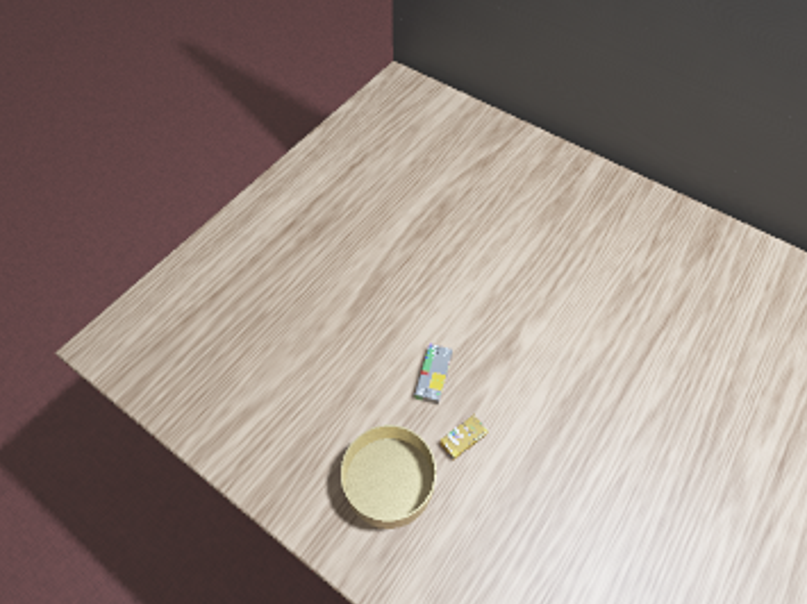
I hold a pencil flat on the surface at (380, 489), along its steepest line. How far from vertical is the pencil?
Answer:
90°
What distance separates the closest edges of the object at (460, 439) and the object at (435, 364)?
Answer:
4.0cm
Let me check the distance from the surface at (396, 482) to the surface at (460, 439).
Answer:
9.2cm
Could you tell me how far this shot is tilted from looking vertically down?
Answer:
32°
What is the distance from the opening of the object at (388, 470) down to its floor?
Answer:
3.9cm
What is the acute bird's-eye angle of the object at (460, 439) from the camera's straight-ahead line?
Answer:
54°
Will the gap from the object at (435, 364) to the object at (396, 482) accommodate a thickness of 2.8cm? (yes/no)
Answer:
yes
